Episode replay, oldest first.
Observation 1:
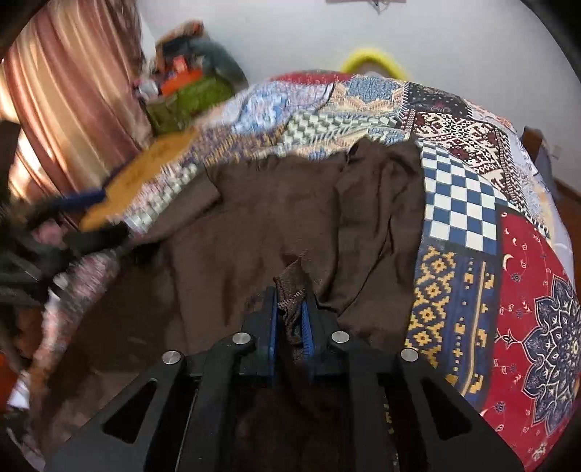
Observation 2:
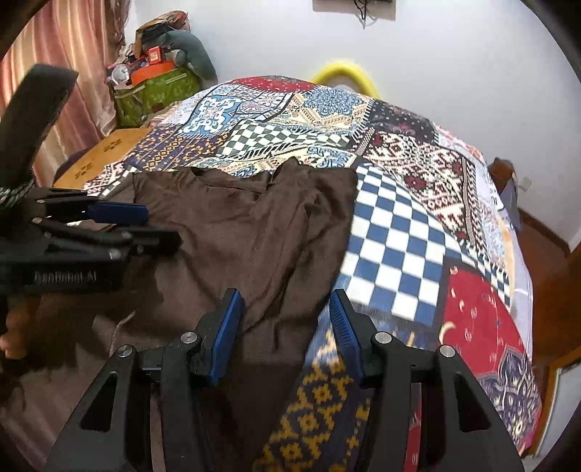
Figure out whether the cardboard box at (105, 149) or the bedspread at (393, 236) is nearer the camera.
The bedspread
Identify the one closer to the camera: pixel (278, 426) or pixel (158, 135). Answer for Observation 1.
Pixel (278, 426)
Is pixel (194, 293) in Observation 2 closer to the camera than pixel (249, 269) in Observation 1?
Yep
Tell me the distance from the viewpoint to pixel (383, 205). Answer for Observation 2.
158 mm
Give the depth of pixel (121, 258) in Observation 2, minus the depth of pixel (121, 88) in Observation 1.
-1002 mm
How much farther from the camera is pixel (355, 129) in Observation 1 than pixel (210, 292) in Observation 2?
144 mm
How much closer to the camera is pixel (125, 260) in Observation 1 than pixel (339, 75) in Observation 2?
702 mm
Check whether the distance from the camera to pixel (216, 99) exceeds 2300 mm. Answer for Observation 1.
Nope
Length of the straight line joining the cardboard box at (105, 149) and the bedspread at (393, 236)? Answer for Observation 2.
856 mm
